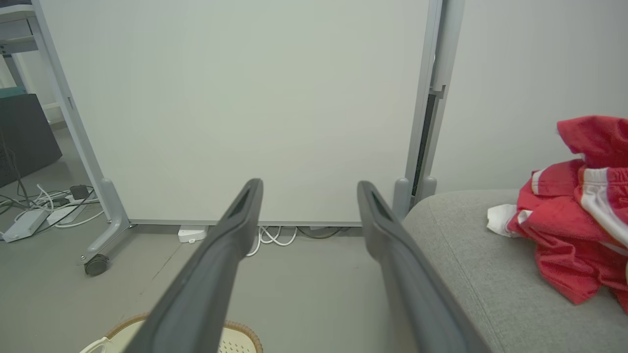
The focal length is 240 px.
Find the distance between the spot at (460,49) and the camera. I need it in mm. No need to be exact.
555 mm

For this image, is the camera closer to the spot at (237,230) or not, when compared with the spot at (131,133)?
Yes

Depth estimate for the spot at (109,113), please. I need it in mm. No need to be exact.
668 mm

What's the distance from my viewpoint to the spot at (564,300) in mm? No need to be exact.
214 mm

Range to the spot at (124,124) in mm? No need to be exact.
679 mm

Camera distance of the spot at (433,145) in mm? No need to be exact.
664 mm

Roughly how far is the spot at (564,300) from the spot at (237,230) in the actual scene in mm? No need to be exact.
318 mm

